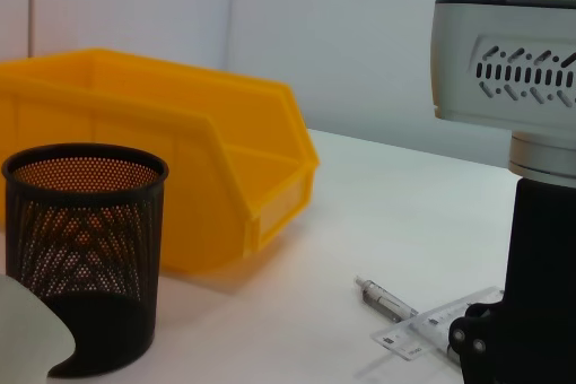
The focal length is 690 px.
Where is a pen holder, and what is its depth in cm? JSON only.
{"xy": [87, 253], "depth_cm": 34.7}
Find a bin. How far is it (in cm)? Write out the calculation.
Location: (159, 168)
Endpoints: (85, 144), (85, 376)
Apparent span = 376 - 144 = 232 px
Actual span ≈ 13.0 cm
Distance from the camera = focal length × actual span / apparent span = 690 × 13.0 / 232 = 38.7 cm
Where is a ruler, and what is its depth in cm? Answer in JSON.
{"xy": [436, 325], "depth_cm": 43.8}
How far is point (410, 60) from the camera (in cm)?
90.2
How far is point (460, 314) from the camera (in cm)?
46.7
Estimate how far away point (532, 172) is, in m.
0.23
